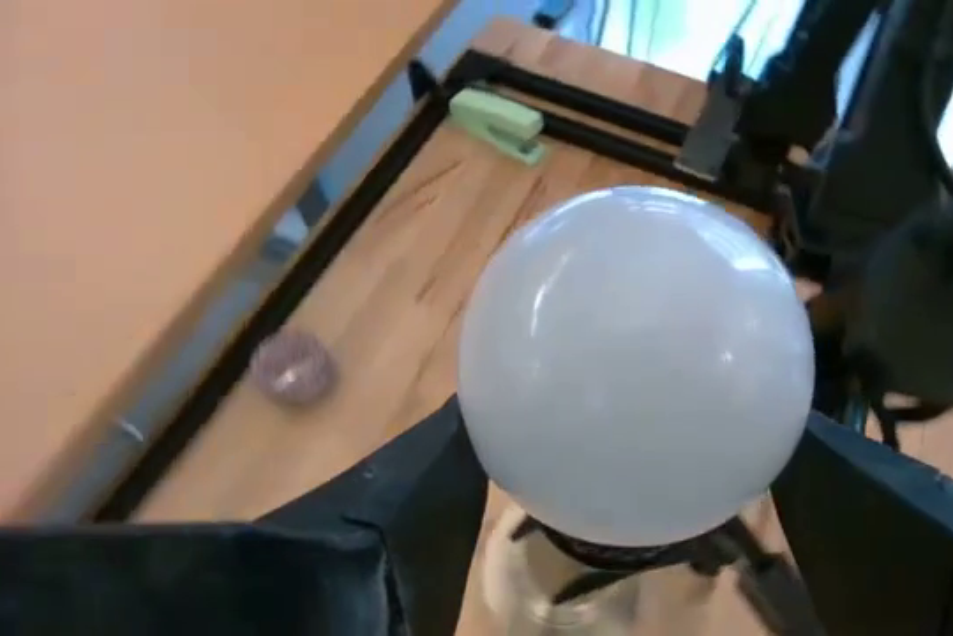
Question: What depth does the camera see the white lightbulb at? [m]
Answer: 0.076

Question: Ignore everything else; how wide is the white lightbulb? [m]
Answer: 0.052

